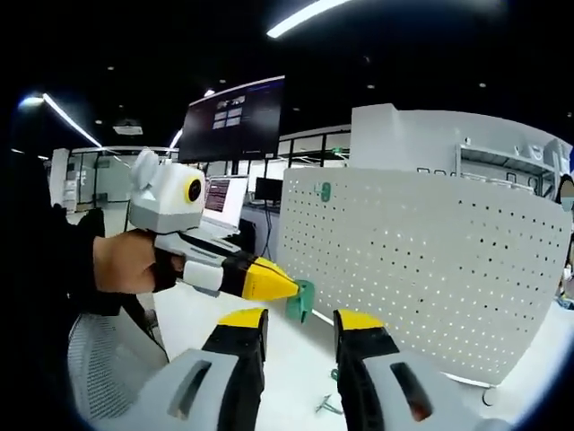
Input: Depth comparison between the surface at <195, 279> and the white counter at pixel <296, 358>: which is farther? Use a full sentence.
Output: Of the surface at <195, 279> and the white counter at pixel <296, 358>, the camera is farther from the white counter at pixel <296, 358>.
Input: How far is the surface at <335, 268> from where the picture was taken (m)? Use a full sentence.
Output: From the lens, the surface at <335, 268> is about 0.412 m away.
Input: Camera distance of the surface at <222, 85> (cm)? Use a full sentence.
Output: The surface at <222, 85> lies at roughly 229.1 cm from the camera.
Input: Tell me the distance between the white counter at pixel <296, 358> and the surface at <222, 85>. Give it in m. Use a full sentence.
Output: Measured point to point, the white counter at pixel <296, 358> and the surface at <222, 85> are 3.359 m apart.
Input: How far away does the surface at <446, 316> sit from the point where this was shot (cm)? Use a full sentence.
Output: The surface at <446, 316> lies at roughly 22.7 cm from the camera.
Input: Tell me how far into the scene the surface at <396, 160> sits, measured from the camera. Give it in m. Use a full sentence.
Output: The camera sees the surface at <396, 160> at a depth of 2.470 m.
